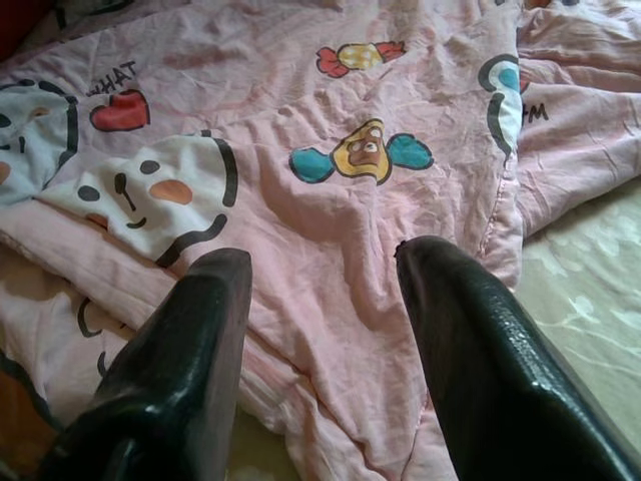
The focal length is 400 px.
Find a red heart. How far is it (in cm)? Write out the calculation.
Pixel: (121, 109)
Edge pixels: (90, 121), (147, 105)
Span in pixels = √((147 - 90)² + (121 - 105)²) = 59 px
True span ≈ 6.4 cm
Distance = focal length · true span / span in pixels = 400 · 6.4 / 59 = 43.4 cm
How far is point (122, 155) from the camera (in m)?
0.423
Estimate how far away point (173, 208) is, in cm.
32.1
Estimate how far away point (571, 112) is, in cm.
40.5
